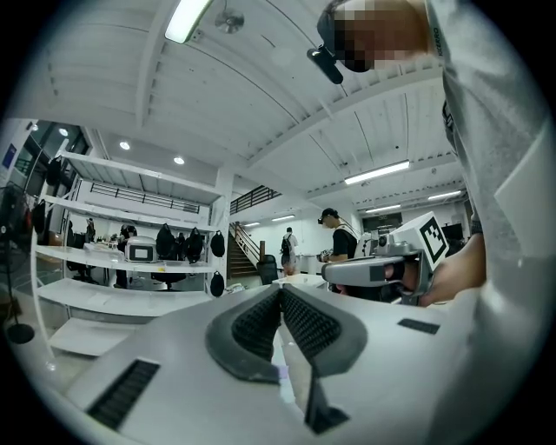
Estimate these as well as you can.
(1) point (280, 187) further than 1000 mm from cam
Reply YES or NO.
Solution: YES.
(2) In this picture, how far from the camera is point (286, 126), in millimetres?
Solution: 1639 mm.
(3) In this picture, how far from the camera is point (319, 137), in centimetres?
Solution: 177.7 cm.
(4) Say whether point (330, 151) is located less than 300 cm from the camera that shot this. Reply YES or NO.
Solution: YES.
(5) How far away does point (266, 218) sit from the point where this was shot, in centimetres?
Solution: 582.5 cm.
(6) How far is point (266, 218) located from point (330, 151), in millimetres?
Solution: 4199 mm.
